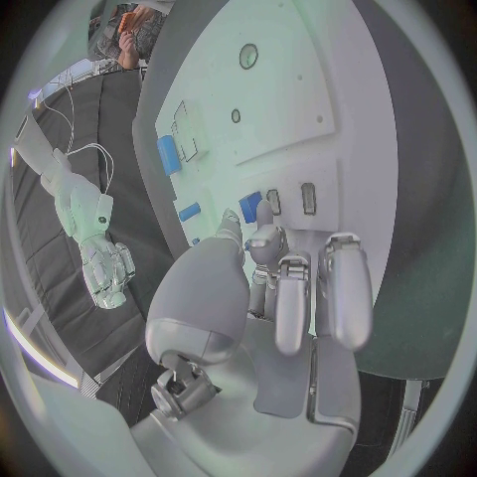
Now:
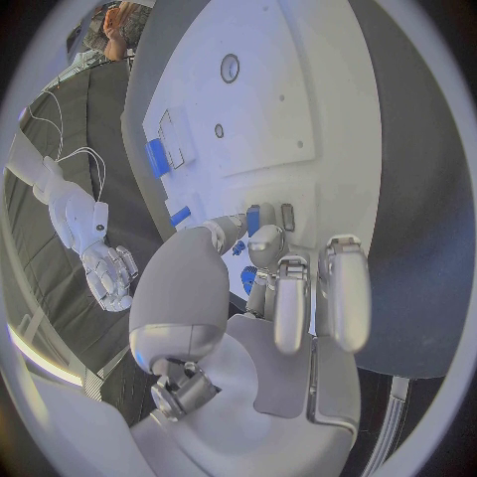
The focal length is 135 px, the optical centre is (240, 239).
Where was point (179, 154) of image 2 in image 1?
[192, 145]
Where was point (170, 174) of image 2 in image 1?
[180, 171]
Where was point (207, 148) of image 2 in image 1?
[222, 137]
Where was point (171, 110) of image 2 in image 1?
[187, 102]
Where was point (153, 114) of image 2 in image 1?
[166, 112]
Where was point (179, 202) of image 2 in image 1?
[188, 198]
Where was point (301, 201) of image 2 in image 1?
[322, 178]
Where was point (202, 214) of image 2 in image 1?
[212, 209]
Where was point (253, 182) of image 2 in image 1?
[270, 166]
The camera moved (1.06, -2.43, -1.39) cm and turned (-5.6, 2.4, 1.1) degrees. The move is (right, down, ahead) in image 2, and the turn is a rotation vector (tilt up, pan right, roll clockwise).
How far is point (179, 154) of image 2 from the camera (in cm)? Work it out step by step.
Same point in image 1: (192, 145)
Lens distortion: too large to triangulate
Estimated depth ≈ 16.5 cm
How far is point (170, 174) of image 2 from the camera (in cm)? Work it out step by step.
Same point in image 1: (180, 171)
Lens distortion: too large to triangulate
Estimated depth ≈ 25.2 cm
